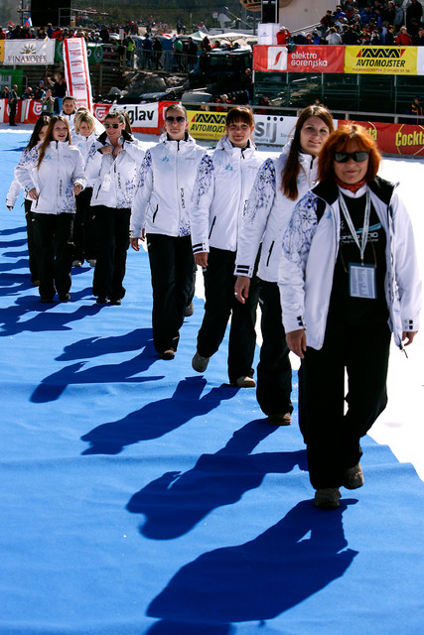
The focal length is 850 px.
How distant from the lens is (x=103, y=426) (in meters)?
5.12

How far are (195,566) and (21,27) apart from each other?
4372 cm

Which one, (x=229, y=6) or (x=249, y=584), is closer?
(x=249, y=584)

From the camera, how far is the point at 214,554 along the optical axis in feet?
11.6

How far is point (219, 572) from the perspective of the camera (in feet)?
11.1

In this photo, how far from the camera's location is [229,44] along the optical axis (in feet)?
120

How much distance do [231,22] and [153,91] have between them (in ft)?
65.1

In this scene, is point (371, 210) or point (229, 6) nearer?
point (371, 210)

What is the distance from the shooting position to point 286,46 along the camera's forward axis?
29891 mm

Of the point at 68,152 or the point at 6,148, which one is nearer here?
the point at 68,152

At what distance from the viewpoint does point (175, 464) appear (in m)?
4.52

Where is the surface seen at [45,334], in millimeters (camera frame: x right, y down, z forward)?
(-1442, 150, 7352)

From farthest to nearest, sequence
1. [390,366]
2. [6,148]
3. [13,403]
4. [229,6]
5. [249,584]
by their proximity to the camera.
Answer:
1. [229,6]
2. [6,148]
3. [390,366]
4. [13,403]
5. [249,584]

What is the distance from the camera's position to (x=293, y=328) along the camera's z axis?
3736mm

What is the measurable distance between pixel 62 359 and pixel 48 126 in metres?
2.91

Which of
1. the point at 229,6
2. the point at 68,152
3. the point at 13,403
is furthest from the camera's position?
the point at 229,6

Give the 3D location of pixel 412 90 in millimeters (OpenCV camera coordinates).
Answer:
(6532, -7389, 27703)

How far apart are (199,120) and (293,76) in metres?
4.06

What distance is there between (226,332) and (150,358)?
1071 millimetres

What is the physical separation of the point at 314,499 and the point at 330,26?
30790mm

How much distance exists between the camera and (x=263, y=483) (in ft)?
14.1

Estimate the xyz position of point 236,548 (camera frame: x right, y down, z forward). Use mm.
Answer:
(105, 980, 3611)

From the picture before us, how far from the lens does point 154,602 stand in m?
3.15
